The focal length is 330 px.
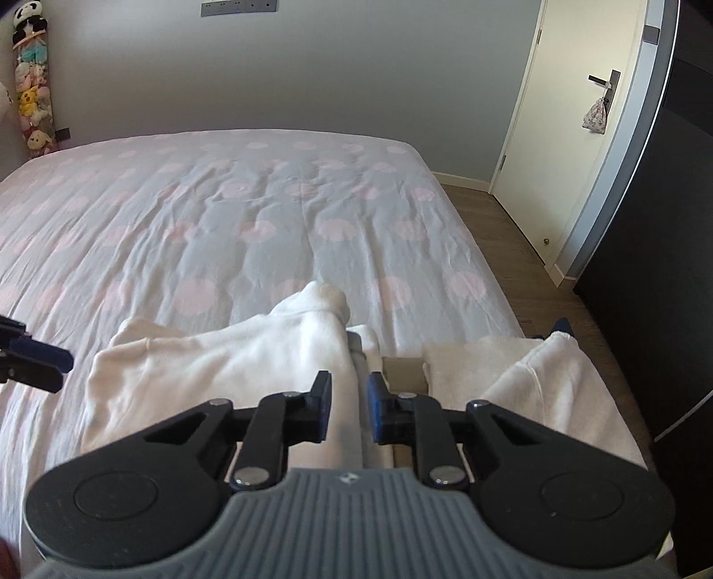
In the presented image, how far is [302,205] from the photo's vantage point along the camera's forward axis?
0.68 meters

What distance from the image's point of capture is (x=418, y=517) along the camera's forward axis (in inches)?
1.82

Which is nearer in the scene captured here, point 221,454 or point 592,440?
point 221,454

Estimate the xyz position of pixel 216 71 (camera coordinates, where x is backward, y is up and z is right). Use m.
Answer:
(-1.458, 1.305, -0.764)

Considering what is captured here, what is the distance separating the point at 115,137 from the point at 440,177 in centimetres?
223.1

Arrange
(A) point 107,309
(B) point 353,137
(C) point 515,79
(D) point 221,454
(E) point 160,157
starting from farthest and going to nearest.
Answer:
1. (C) point 515,79
2. (B) point 353,137
3. (E) point 160,157
4. (A) point 107,309
5. (D) point 221,454

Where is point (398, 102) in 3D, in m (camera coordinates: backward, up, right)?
(-1.681, 1.148, 0.278)

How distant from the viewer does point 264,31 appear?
133.3 cm

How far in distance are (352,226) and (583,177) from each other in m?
1.32

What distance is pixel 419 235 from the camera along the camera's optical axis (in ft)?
2.17

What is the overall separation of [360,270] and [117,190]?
68.6cm

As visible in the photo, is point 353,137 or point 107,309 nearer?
point 107,309

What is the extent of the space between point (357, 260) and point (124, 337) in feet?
1.31

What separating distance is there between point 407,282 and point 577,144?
1.42 m

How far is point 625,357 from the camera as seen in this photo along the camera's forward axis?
1.05 meters

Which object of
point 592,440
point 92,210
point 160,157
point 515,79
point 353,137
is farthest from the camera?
point 515,79

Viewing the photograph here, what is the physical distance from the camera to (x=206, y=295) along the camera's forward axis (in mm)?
469

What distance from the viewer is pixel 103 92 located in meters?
1.38

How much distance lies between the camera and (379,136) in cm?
183.1

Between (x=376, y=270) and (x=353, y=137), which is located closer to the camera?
(x=376, y=270)

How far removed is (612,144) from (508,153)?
2.998ft

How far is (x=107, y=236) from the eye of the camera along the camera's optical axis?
1.781 ft

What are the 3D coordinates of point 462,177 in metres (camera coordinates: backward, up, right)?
(-2.046, 0.823, 0.754)
